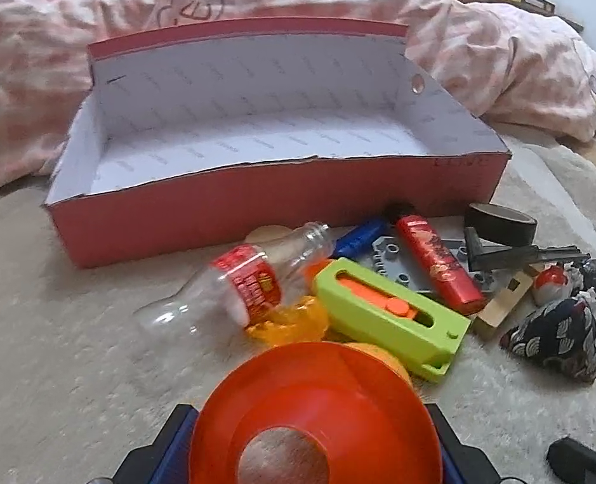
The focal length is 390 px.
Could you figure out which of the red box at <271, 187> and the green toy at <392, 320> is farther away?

The farther one is the red box.

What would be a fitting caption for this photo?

Assorted small items beside a box

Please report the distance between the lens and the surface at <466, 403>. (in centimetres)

13.9cm from the camera.

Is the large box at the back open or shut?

Open

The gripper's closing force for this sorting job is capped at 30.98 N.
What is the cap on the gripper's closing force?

30.98 N

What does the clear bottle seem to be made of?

It seems to be made of transparent plastic.

